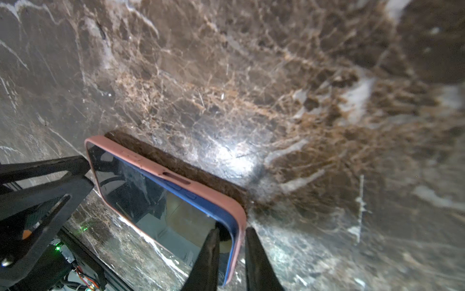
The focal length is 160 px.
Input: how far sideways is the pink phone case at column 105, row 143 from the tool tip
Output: Left: 100 mm
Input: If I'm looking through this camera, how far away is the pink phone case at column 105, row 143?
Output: 130 mm
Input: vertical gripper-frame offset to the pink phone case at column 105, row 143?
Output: Up: 29 mm
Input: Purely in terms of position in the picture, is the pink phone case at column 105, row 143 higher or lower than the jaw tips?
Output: Higher
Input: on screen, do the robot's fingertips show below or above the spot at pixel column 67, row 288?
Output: Above
